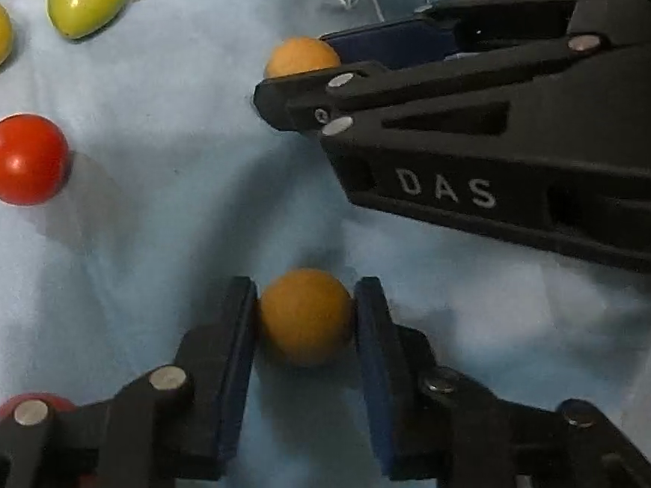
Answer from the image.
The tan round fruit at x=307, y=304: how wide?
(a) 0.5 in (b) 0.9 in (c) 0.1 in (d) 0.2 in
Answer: (b) 0.9 in
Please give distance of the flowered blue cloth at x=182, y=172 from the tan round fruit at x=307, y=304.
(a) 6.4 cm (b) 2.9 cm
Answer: (a) 6.4 cm
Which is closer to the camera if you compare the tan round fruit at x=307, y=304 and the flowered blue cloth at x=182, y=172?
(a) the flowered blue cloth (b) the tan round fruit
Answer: (b) the tan round fruit
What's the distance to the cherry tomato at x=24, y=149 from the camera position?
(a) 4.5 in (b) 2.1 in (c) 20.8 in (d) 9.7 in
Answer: (a) 4.5 in
